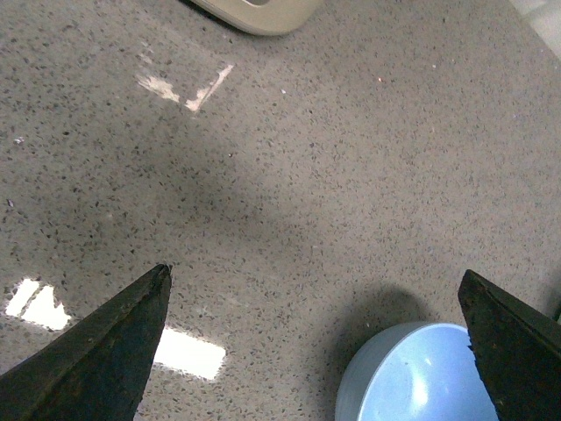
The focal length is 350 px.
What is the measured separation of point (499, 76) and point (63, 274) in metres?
0.445

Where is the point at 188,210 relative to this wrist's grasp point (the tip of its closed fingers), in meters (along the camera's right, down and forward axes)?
(-0.068, -0.022, 0.119)

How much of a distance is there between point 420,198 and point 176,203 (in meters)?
0.212

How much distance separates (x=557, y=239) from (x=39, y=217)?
0.505 meters

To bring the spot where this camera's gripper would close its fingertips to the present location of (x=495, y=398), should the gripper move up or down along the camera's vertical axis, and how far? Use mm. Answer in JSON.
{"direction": "down", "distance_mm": 28}

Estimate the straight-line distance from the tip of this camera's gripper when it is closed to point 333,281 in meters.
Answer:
0.169

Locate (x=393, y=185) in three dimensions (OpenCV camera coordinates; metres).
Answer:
(0.097, -0.026, 0.299)

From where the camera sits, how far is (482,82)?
1.201 ft

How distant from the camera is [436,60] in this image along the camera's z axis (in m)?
0.336

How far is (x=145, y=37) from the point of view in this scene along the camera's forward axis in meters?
0.216

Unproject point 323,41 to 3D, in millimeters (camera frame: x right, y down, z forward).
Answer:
(34, -138, 277)

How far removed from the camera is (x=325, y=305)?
0.856 feet

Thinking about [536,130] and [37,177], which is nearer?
[37,177]

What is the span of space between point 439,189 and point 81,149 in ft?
0.953

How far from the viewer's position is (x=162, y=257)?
21.2 cm

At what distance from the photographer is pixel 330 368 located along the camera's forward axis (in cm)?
25.9

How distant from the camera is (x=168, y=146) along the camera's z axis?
218 millimetres

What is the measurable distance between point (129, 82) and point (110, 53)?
0.019m

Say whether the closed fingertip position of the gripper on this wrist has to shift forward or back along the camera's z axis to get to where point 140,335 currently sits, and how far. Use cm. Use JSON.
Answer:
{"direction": "back", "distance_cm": 1.9}

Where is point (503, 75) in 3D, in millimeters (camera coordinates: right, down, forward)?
(247, -155, 384)

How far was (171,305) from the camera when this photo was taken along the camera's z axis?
213mm

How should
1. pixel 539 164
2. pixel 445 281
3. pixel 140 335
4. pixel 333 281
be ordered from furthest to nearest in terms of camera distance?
pixel 539 164
pixel 445 281
pixel 333 281
pixel 140 335

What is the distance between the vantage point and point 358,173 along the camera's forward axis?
283 millimetres

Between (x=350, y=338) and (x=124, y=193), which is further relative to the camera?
(x=350, y=338)

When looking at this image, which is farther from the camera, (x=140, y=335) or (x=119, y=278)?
(x=119, y=278)

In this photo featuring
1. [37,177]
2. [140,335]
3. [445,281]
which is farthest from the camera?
[445,281]

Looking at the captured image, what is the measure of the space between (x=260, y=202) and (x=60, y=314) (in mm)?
134
